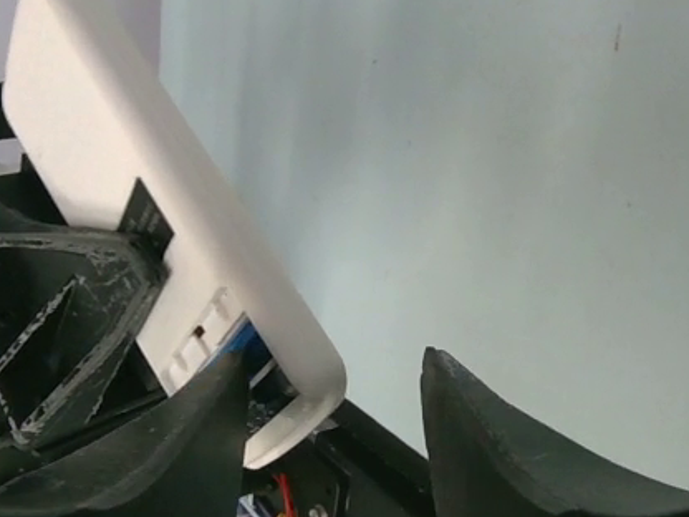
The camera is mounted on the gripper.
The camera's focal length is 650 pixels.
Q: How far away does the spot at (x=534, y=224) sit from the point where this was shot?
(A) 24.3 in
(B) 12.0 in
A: (B)
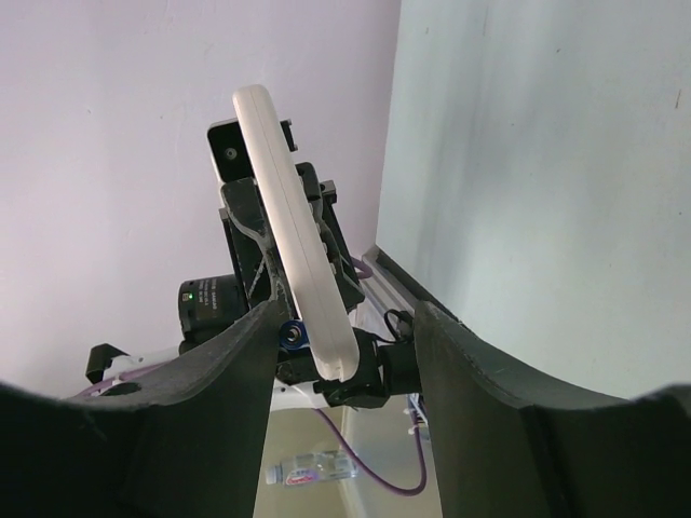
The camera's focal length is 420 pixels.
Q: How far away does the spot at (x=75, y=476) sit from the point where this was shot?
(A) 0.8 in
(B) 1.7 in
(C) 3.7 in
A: (B)
